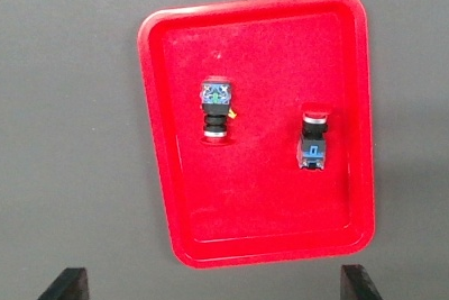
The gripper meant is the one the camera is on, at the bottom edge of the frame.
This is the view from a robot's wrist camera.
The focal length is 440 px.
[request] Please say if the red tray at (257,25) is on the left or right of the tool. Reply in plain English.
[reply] With respect to the fingers, the red tray at (257,25) is located on the right.
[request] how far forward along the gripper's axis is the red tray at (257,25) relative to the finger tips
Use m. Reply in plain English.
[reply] Moving straight along its axis, the tool tip reaches the level of the red tray at (257,25) after 0.376 meters.
